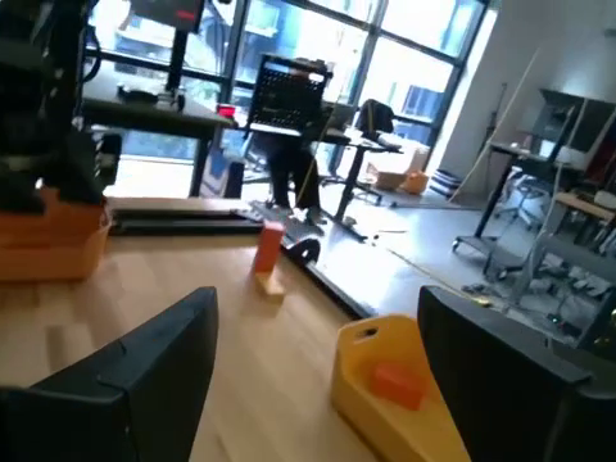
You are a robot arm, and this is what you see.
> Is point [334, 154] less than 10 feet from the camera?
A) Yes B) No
B)
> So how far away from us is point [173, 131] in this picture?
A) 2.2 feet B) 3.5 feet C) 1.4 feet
B)
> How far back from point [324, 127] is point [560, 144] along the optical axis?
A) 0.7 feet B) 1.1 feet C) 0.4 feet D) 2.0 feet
D)
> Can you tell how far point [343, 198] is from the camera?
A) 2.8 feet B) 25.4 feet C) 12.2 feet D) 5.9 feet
C)
